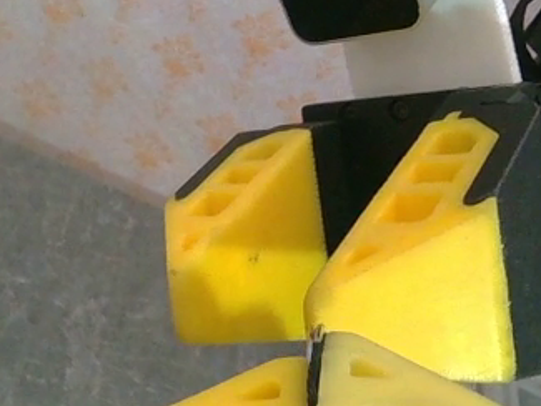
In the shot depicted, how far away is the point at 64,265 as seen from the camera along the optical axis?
2.069 feet

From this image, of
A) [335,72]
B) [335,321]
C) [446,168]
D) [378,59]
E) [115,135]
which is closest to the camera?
[335,321]

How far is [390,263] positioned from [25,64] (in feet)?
2.33

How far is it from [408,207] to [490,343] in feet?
0.10

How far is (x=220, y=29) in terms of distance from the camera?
0.66 m

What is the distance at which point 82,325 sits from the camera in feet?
1.93

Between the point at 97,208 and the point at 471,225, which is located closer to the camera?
the point at 471,225

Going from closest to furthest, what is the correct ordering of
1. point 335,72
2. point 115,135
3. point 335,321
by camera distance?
point 335,321, point 335,72, point 115,135

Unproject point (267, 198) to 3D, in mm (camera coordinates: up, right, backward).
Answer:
(1, -1, -154)

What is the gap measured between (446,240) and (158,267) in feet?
1.90

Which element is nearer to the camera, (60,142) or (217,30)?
(217,30)

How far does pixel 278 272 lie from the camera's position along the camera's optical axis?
158 mm

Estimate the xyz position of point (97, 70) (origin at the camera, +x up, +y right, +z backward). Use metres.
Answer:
(0.146, -0.190, -0.719)

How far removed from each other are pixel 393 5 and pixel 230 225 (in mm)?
75

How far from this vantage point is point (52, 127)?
30.48 inches

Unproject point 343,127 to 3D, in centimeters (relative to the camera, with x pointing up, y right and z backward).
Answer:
(2.2, 2.1, -18.8)

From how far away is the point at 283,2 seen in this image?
185 mm

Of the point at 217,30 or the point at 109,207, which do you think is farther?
the point at 109,207

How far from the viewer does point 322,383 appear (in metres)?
0.08

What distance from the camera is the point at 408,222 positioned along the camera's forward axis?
13.0 cm

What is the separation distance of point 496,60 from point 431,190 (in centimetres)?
6.6

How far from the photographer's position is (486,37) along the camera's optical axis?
17.3 centimetres

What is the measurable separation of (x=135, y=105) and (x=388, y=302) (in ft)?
2.14
